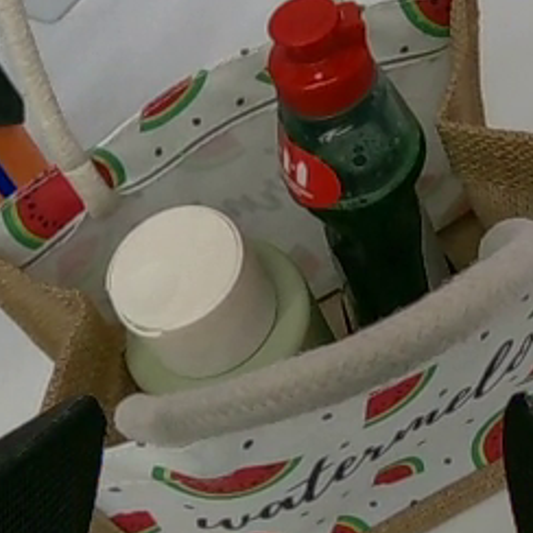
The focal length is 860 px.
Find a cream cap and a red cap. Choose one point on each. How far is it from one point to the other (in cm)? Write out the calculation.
Cream cap: at (193, 298), depth ≈ 26.5 cm
Red cap: at (322, 64), depth ≈ 24.4 cm
Difference in the image plane ≈ 7.7 cm
Depth difference = 26.5 - 24.4 = 2.1 cm
Distance = sqrt(difference in the image plane^2 + depth difference^2) = sqrt(7.7^2 + 2.1^2) = 8.0 cm
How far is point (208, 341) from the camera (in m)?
0.263
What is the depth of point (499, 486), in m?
0.351
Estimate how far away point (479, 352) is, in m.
0.268
